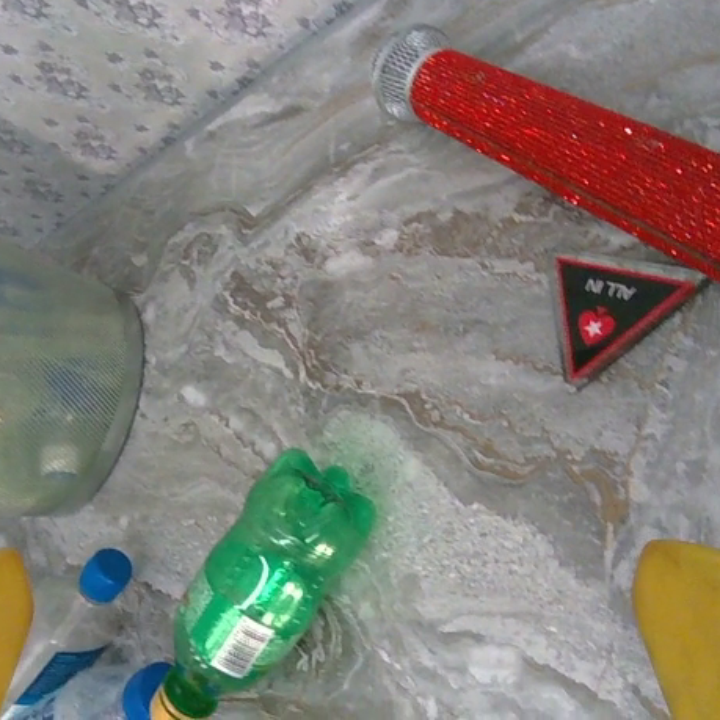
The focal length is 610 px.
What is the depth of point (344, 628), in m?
0.31
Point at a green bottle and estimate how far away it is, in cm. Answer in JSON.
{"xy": [270, 570], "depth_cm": 28.0}
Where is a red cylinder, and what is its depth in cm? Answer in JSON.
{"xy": [576, 141], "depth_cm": 25.0}
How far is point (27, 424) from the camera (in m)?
0.43
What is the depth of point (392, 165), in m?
0.37
